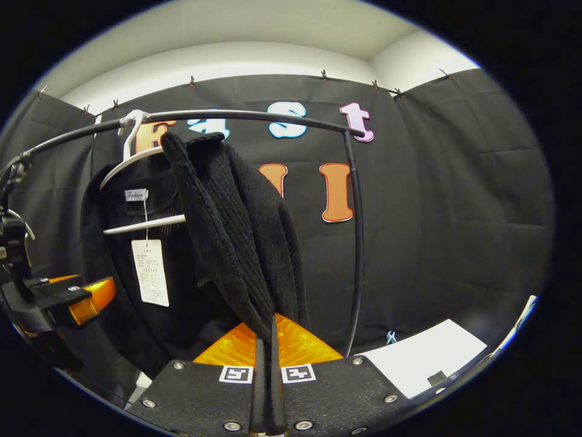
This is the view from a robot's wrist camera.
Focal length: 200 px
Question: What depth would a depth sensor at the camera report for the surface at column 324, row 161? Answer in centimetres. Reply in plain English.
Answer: From the viewpoint of this photo, the surface at column 324, row 161 is 93.4 centimeters away.

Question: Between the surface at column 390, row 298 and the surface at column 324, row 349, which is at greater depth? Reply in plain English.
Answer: Of the two, the surface at column 390, row 298 and the surface at column 324, row 349, the farther is the surface at column 390, row 298.

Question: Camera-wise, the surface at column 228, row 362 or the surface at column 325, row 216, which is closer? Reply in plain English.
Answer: From the camera's viewpoint, the closer of the surface at column 228, row 362 and the surface at column 325, row 216 is the surface at column 228, row 362.

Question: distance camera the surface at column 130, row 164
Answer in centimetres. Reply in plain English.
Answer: The surface at column 130, row 164 has a depth from the camera of 18.2 centimeters.

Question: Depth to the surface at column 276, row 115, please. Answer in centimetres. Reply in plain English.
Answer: The camera sees the surface at column 276, row 115 at a depth of 29.4 centimeters.

